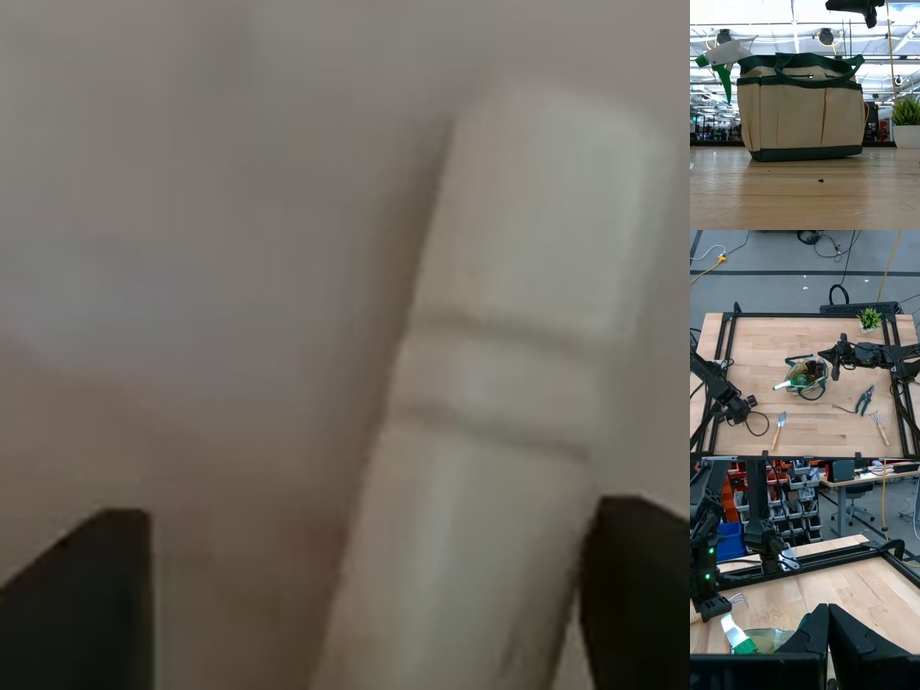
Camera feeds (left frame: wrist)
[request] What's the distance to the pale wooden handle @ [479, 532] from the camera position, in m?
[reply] 0.101
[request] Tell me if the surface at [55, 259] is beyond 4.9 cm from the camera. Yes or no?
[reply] yes
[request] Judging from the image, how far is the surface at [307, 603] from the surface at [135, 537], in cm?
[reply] 1.8
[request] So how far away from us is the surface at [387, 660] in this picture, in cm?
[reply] 10.1
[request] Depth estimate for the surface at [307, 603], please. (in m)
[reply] 0.110
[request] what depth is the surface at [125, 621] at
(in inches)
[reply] 3.5
